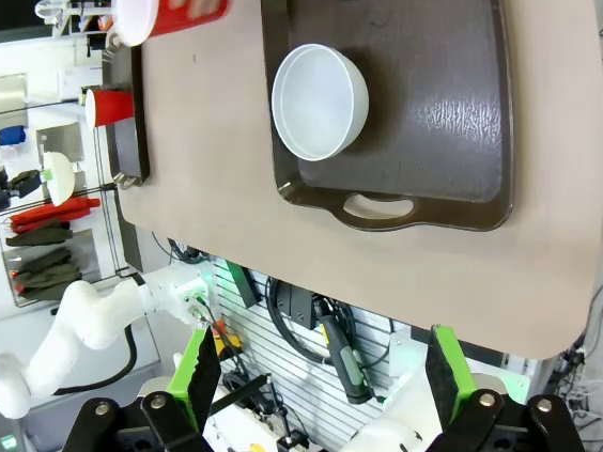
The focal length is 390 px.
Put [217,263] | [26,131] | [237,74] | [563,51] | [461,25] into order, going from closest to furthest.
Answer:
[563,51] < [461,25] < [237,74] < [217,263] < [26,131]

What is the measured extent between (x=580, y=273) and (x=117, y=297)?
3.196ft

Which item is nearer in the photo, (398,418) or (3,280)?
(398,418)

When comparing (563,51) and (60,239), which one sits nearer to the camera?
(563,51)

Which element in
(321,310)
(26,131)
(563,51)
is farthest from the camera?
(26,131)

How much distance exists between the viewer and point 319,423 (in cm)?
85.8

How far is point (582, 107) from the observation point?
22.7 cm

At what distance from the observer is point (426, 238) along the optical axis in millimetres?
366

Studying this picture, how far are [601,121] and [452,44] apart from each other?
141 mm

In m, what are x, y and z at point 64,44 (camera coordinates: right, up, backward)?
(-2.473, 1.879, -3.197)

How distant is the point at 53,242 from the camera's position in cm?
348.7

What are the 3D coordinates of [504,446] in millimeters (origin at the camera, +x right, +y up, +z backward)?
(56, -62, -86)

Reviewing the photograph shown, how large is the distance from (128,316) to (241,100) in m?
0.68

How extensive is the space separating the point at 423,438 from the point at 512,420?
0.43 m

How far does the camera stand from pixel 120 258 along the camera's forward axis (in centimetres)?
416.7

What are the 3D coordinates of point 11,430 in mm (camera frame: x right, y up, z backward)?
(-3351, -2305, -3088)

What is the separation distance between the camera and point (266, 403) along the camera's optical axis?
97.1 centimetres

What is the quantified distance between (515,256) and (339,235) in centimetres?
20.9

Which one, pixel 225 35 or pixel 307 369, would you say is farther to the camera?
pixel 307 369

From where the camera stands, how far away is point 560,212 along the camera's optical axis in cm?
26.0

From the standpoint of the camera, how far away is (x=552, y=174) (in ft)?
0.85

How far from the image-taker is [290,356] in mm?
873

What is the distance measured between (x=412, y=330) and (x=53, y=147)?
4.06 meters
